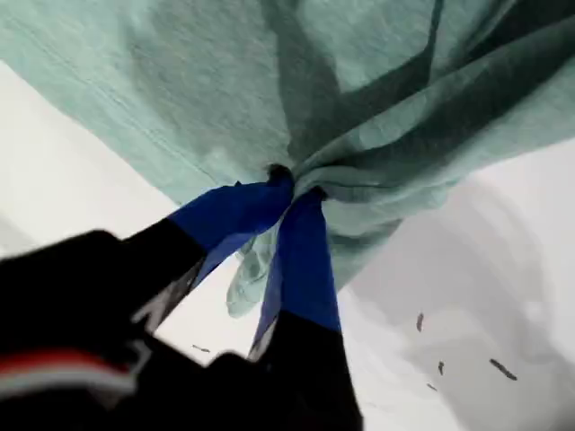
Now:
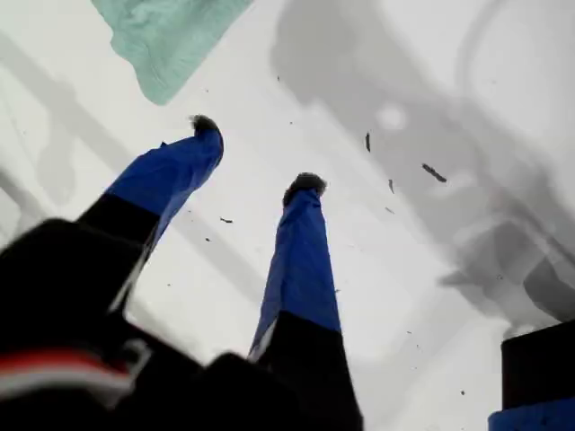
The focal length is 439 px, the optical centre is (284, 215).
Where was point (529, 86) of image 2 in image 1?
out of view
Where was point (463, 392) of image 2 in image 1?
out of view
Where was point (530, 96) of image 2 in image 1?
out of view
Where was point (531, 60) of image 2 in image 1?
out of view
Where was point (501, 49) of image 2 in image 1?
out of view
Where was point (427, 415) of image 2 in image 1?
out of view
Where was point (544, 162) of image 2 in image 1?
out of view
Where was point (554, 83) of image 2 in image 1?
out of view
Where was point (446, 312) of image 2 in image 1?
out of view
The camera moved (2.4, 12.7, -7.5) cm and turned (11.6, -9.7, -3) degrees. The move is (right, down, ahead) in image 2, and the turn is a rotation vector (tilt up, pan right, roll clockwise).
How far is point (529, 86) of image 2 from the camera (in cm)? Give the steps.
Match in image 1: out of view, so can't triangulate
Estimated depth ≈ 19.6 cm
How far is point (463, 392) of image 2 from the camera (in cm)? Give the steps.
Match in image 1: out of view, so can't triangulate
Estimated depth ≈ 30.1 cm
